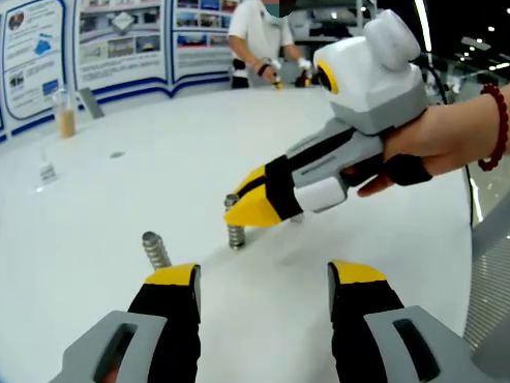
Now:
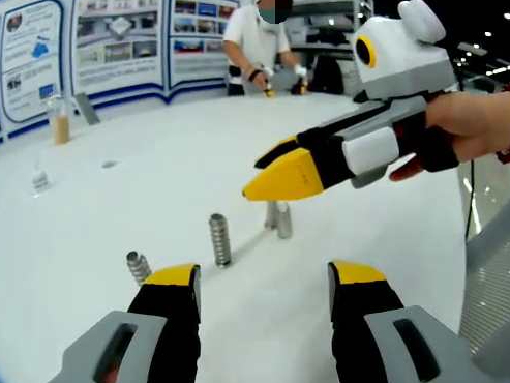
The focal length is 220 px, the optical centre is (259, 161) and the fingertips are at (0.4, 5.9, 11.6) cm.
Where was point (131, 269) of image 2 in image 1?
[147, 249]
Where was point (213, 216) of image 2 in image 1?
[229, 196]
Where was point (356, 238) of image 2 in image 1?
[358, 229]
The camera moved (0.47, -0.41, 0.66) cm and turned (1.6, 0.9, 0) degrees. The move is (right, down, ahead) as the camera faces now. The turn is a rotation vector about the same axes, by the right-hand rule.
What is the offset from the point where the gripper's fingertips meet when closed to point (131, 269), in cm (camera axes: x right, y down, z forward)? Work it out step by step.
Match in image 1: (147, 249)
Lens distortion: significant, but it mostly cancels in the depth
Corrected for the turn = (147, 249) rotated by (-1.6, -0.9, 0) degrees = (141, 257)
Parallax in y = 257 - 269 = -12 px
Pixels from centre = 257 - 161 = 96 px
Depth = (focal length * move down - pixels from centre * move ahead) / parallax = (220 * (-0.41) - 96 * 0.66) / (-12) = (-90.2 - 63.36) / (-12) = -153.56 / (-12) = 12.8 cm
Right of the camera ≈ -9.5 cm
Down from the camera ≈ 8.0 cm
Offset = (right, down, depth) - fingertips = (-9.5, 8.0, 12.8) - (0.4, 5.9, 11.6) = (-9.9, 2.1, 1.2) cm
Would closing now pinch that exact spot? no
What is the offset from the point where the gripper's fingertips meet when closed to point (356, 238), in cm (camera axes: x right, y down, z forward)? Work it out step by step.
Match in image 1: (358, 229)
Lens distortion: too large to triangulate
Depth by eye ≈ 22.4 cm
Right of the camera ≈ 11.1 cm
Down from the camera ≈ 8.8 cm
Offset = (right, down, depth) - fingertips = (11.1, 8.8, 22.4) - (0.4, 5.9, 11.6) = (10.7, 2.9, 10.8) cm
Would closing now pinch that exact spot? no
